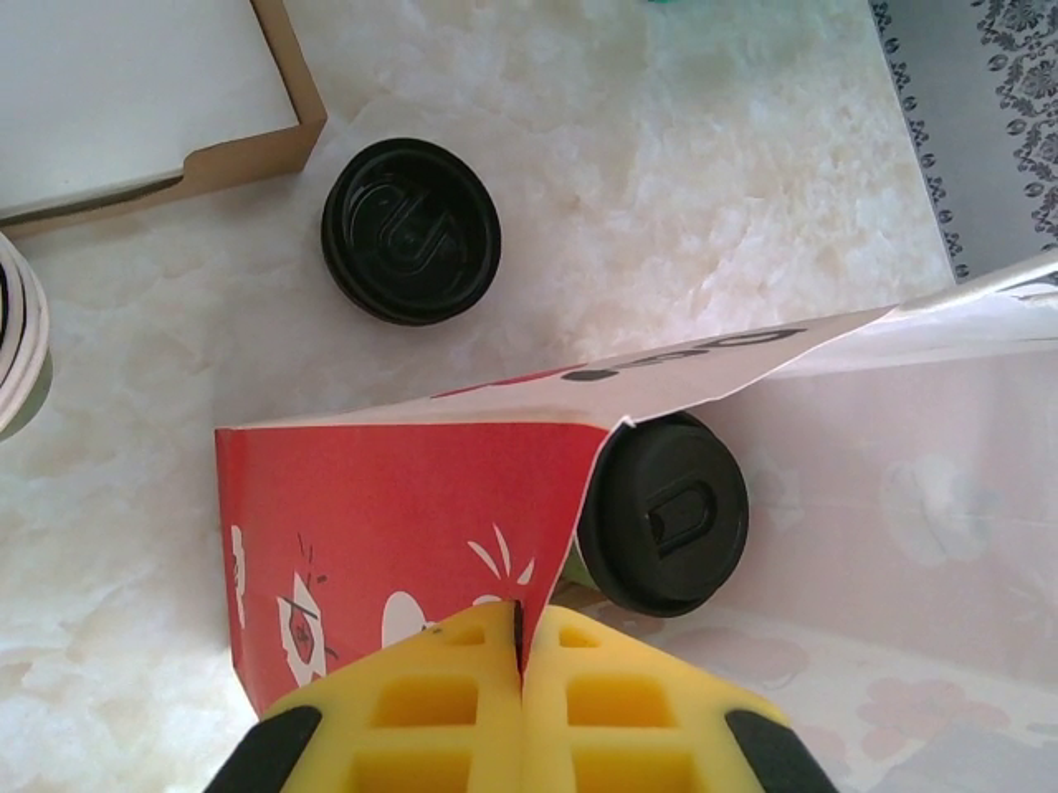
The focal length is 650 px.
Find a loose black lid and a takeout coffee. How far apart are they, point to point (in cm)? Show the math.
Loose black lid: pixel (410, 228), depth ≈ 33.3 cm
Takeout coffee: pixel (662, 512), depth ≈ 25.7 cm
Offset in the image plane ≈ 17.4 cm
Depth offset = 33.3 - 25.7 = 7.6 cm
Distance = √(offset in the image plane² + depth offset²) = √(17.4² + 7.6²) = 19.0 cm
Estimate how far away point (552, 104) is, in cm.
40.4
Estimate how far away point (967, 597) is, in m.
0.219
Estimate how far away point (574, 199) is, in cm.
40.7
